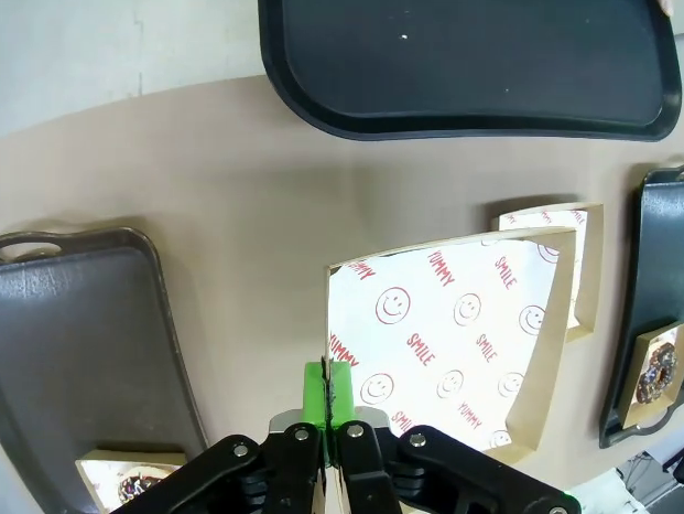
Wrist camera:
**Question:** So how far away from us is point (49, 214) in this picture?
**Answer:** ~11.4 inches

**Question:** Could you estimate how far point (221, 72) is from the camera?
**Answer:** ~11.6 inches

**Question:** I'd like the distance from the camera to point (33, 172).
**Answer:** ~11.0 inches

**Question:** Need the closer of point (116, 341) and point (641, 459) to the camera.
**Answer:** Point (116, 341)

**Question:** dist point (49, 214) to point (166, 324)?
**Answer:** ~5.9 inches

